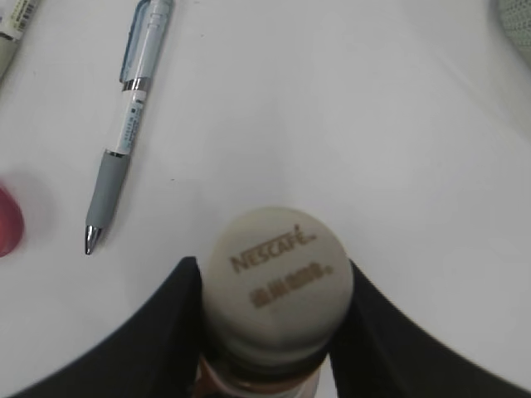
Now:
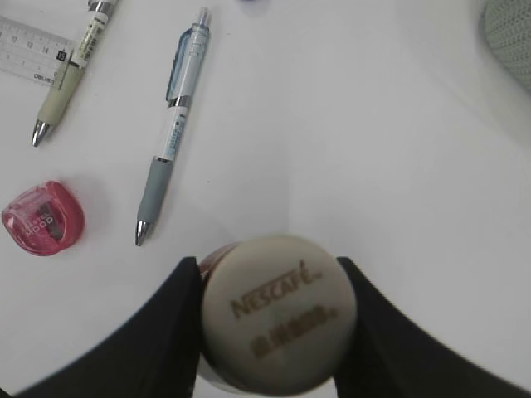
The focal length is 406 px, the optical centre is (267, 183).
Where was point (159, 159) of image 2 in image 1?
[112, 153]
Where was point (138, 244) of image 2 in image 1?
[87, 252]
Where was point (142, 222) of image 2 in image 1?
[92, 227]
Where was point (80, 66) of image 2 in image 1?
[13, 39]
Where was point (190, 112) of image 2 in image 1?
[149, 97]
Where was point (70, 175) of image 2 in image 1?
[5, 171]
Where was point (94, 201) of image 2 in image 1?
[35, 202]
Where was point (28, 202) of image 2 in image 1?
out of view
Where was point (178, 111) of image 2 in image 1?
[135, 96]
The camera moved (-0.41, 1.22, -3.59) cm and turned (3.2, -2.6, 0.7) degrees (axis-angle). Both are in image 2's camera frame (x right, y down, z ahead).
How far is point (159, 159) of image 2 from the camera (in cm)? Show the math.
Same point in image 1: (112, 153)
Lens distortion: small
Corrected for the turn = (112, 153) rotated by (-3.2, 2.6, -0.7) degrees = (133, 178)
Disparity in x = 133 - 159 = -26 px
Pixels from centre = 133 - 267 = -134 px
Depth = (focal length · move right - pixels from centre · move ahead) / disparity = (406 · (-0.41) - (-134) · (-3.59)) / (-26) = (-166.46 - 481.06) / (-26) = -647.52 / (-26) = 24.9 cm
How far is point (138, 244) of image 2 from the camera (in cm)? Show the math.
Same point in image 1: (87, 252)
Lens distortion: small
Corrected for the turn = (87, 252) rotated by (-3.2, 2.6, -0.7) degrees = (108, 276)
Disparity in y = 276 - 244 = 32 px
Pixels from centre = 276 - 183 = 93 px
Depth = (focal length · move down - pixels from centre · move ahead) / disparity = (406 · 1.22 - 93 · (-3.59)) / 32 = (495.32 - (-333.87)) / 32 = 829.19 / 32 = 25.9 cm
